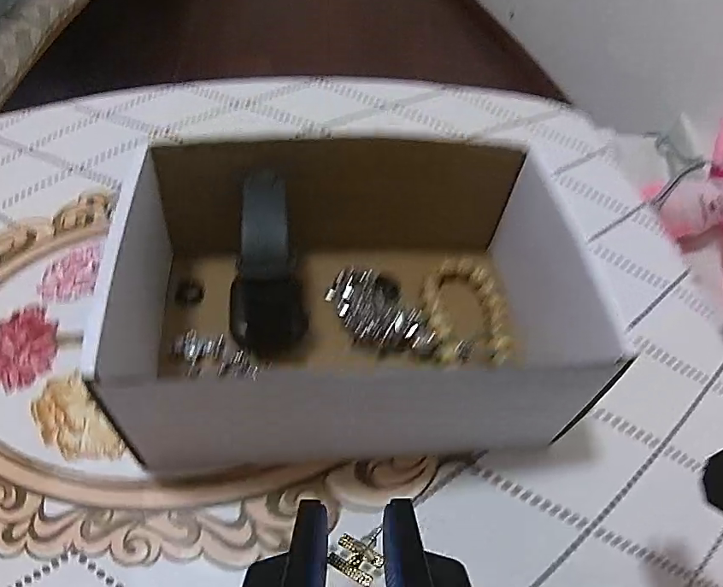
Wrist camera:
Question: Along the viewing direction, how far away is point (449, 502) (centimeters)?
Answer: 19.0 centimeters.

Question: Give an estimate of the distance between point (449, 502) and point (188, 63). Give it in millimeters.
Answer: 1389 millimeters.

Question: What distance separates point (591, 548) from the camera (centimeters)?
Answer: 18.2 centimeters.

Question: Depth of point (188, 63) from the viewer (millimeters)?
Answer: 1274 millimeters.

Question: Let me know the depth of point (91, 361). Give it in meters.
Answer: 0.134 meters.

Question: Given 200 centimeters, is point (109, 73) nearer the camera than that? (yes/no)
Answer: Yes.

